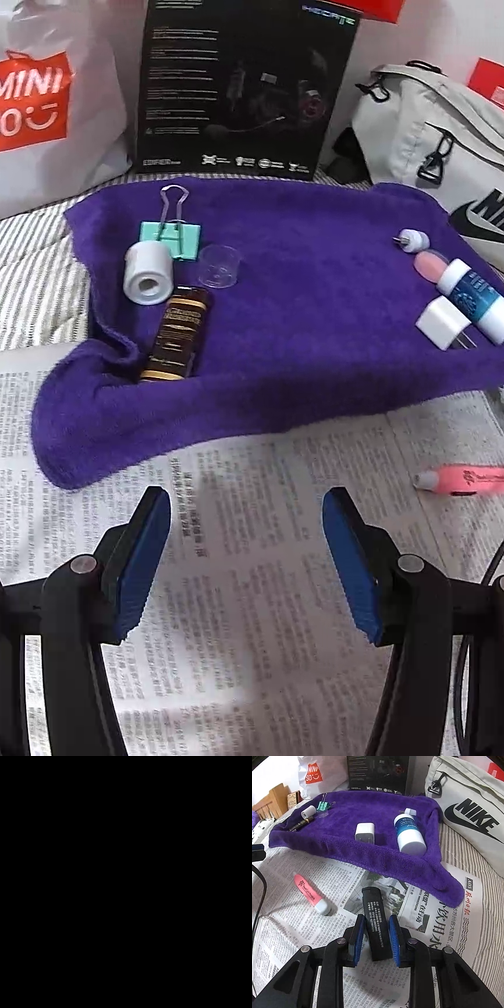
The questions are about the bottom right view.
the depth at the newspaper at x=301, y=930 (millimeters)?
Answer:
Close to 112 millimeters.
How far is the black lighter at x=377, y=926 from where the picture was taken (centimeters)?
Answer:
It's roughly 11.0 centimeters from the lens.
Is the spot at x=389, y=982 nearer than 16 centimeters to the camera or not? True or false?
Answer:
True.
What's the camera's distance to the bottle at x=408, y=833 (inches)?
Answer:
Close to 5.6 inches.
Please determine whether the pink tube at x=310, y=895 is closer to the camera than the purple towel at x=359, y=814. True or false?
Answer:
True.
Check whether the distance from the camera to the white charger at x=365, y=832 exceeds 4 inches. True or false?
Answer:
True.
